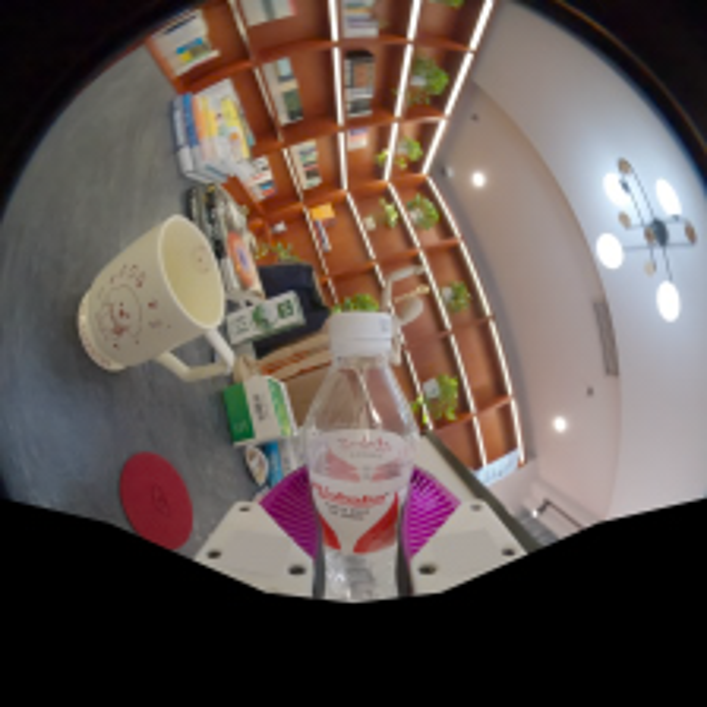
The image puts pixel x=534, y=172 at a depth of 1.18 meters.
The image puts pixel x=449, y=323 at a depth of 2.28 meters.
The image puts pixel x=228, y=497 at a depth of 0.27 meters.
The image puts pixel x=468, y=156 at a depth of 1.74 meters.
